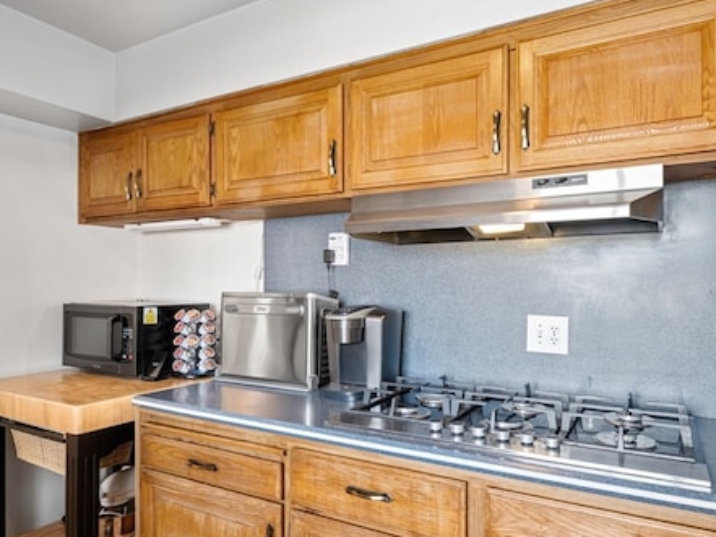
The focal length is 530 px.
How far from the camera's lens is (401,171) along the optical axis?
1.73 meters

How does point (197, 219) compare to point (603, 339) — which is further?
point (197, 219)

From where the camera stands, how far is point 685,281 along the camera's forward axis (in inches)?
64.6

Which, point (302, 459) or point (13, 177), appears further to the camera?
point (13, 177)

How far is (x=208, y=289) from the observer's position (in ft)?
8.64

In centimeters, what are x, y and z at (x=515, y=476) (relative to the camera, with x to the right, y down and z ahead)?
(36, 47, 120)

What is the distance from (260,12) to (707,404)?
6.67ft

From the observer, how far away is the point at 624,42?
1439 mm

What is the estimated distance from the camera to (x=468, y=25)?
163 centimetres

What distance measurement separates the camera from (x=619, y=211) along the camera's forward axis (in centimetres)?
137

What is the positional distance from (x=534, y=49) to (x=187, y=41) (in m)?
1.45

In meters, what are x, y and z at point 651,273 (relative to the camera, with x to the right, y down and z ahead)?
(0.92, 0.02, 1.68)

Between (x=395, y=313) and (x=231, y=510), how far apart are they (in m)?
0.88

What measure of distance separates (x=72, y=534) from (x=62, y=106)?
5.57 feet

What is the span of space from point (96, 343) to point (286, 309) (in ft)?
3.17

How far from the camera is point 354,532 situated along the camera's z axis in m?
1.40

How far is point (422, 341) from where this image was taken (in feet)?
6.68

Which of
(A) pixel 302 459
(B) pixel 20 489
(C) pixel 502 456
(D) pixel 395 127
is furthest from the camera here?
(B) pixel 20 489

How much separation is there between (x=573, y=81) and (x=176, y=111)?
159cm

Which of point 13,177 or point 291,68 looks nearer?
point 291,68

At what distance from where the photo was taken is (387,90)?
5.81 feet

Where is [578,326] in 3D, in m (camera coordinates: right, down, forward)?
(0.73, 0.19, 1.78)

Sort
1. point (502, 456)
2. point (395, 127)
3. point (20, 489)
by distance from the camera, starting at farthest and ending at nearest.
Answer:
point (20, 489), point (395, 127), point (502, 456)
